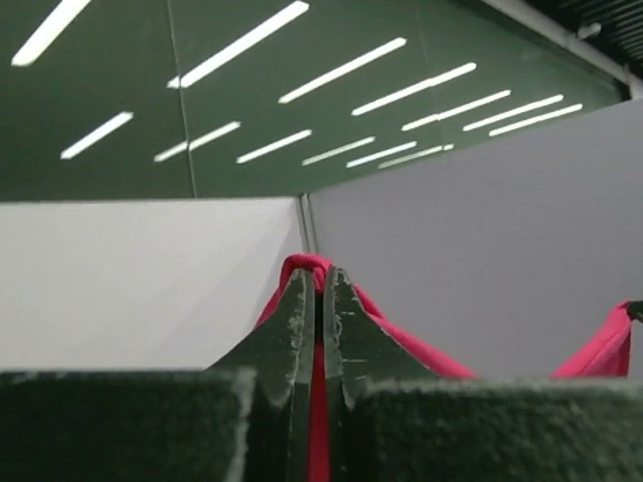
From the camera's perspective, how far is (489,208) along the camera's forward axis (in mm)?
933

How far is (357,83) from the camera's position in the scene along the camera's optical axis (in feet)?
7.781

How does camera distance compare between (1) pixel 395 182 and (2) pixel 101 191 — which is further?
(2) pixel 101 191

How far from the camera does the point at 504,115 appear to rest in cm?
330.7

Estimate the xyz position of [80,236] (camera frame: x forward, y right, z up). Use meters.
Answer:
(0.872, -0.398, 0.008)

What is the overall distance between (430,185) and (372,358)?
3.176 ft

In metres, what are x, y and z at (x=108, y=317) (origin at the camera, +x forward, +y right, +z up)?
(0.894, -0.357, -0.128)

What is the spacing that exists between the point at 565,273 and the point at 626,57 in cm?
437.4

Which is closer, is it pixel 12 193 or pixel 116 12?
pixel 12 193

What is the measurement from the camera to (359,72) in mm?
2395

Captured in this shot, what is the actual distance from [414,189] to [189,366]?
54.8cm

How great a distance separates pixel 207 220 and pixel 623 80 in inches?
185.78

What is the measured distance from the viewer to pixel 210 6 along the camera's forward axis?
1830 mm

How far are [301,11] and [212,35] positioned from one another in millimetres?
513

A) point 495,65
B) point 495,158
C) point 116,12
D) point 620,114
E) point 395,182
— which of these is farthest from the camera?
point 495,65

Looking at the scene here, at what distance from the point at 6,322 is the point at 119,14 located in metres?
1.120

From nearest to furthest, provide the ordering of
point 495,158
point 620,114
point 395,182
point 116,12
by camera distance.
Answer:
point 620,114 < point 495,158 < point 395,182 < point 116,12

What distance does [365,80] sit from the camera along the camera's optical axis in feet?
7.919

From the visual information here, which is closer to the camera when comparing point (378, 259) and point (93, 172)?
point (378, 259)

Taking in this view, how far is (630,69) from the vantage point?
178.02 inches

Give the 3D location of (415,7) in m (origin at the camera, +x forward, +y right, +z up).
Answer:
(2.786, 0.503, 1.260)

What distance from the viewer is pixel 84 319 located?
2.834 ft

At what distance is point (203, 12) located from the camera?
5.926 ft
